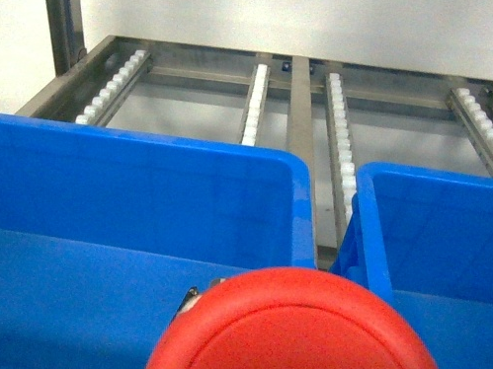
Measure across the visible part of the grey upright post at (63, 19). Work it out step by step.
Physical size: about 6.8 cm
Edge pixels: (48, 21), (81, 18)
Size in the image = sqrt((81 - 48)^2 + (21 - 18)^2) = 33 px
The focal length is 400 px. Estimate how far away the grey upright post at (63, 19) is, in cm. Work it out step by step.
Distance from the camera = focal length * physical size / size in the image = 400 * 6.8 / 33 = 82.4 cm
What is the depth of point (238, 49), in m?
0.935
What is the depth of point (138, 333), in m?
0.396
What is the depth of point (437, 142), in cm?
96.5
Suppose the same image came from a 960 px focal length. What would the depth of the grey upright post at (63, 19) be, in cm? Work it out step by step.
Distance from the camera = focal length * physical size / size in the image = 960 * 6.8 / 33 = 197.8 cm
